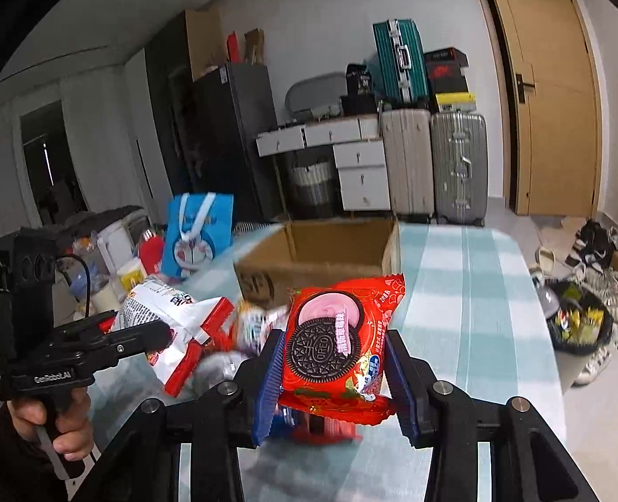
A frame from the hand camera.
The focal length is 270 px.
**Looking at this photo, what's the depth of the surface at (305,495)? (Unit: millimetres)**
Approx. 164mm

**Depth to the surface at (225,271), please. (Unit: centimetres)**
Approx. 62.8cm

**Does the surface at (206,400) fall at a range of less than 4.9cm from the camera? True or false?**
False

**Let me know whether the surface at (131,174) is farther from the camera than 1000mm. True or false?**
True

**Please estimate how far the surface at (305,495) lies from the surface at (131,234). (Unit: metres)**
Approx. 1.951m

